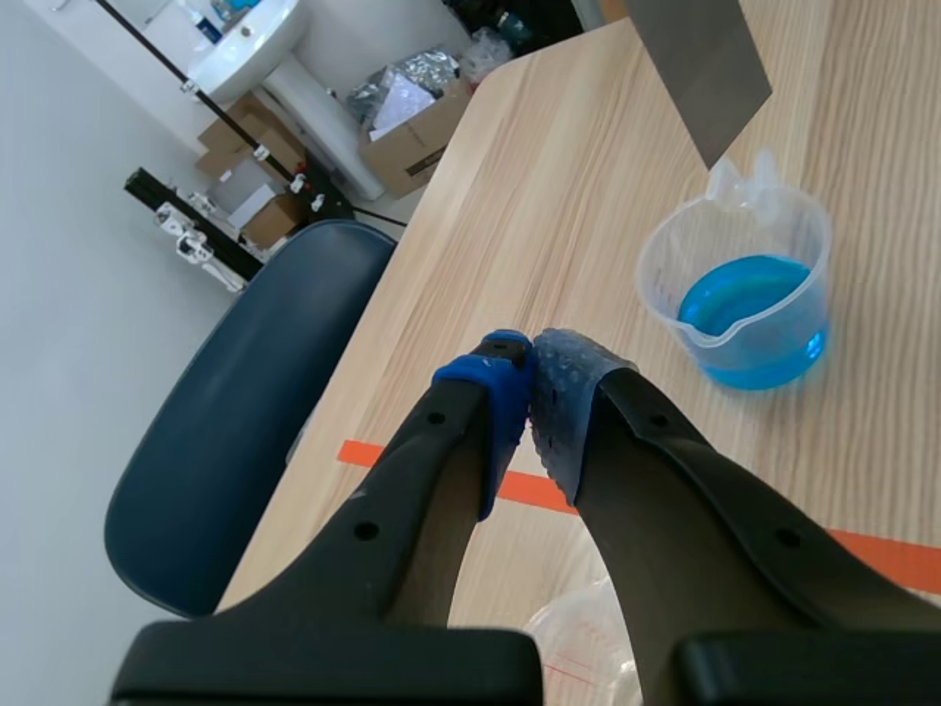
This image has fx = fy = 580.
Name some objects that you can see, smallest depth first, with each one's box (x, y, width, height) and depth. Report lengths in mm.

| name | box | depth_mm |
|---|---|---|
| clear plastic container | [523, 578, 120, 128] | 252 |
| clear plastic measuring cup | [637, 150, 195, 240] | 345 |
| dark blue chair | [104, 221, 292, 395] | 561 |
| white pedestal sink | [188, 0, 196, 200] | 1897 |
| black tripod | [96, 0, 311, 227] | 1958 |
| clear plastic bag | [460, 28, 53, 59] | 2133 |
| cardboard box | [359, 79, 111, 118] | 2153 |
| cardboard box | [244, 194, 66, 55] | 2159 |
| cardboard box | [196, 96, 110, 88] | 2292 |

